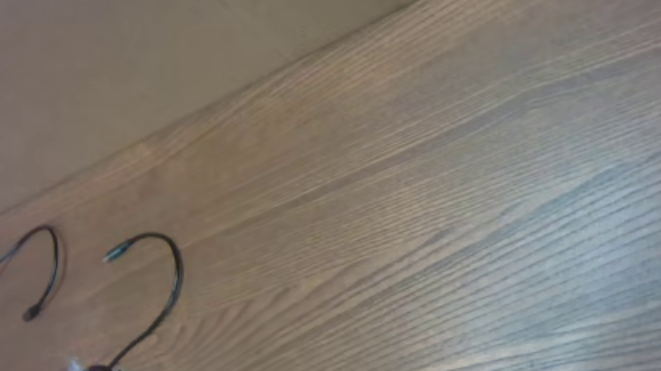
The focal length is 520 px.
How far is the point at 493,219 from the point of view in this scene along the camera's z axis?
478mm

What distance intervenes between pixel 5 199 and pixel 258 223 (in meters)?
0.423

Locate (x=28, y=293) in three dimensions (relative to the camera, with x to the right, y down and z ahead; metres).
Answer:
(-0.413, 0.150, 0.758)

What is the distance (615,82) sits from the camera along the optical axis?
0.454 meters

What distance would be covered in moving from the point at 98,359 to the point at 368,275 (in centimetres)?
37.7

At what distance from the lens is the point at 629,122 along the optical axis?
17.33 inches

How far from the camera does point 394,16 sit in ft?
1.916

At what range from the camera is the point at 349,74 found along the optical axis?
59.4 centimetres

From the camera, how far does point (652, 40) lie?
1.468 ft

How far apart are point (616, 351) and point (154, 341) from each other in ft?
1.655

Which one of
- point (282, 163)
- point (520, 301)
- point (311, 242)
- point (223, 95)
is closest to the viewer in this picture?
point (520, 301)

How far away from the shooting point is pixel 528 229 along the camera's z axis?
46.0cm

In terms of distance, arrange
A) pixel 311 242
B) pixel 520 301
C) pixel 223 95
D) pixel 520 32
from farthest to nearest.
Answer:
pixel 223 95, pixel 311 242, pixel 520 32, pixel 520 301

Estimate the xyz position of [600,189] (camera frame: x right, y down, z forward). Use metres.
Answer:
(0.242, 0.003, 0.439)

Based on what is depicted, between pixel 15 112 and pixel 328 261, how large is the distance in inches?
15.32

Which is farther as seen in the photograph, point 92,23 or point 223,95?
point 223,95

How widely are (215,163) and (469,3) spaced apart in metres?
0.350

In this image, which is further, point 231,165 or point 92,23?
point 231,165

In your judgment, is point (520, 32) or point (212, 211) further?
point (212, 211)

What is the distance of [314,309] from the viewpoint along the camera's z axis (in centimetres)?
54.4

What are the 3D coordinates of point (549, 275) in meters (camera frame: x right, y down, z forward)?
(0.197, 0.081, 0.442)

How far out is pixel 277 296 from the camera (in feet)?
1.867

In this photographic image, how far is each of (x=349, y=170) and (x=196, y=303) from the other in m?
0.240
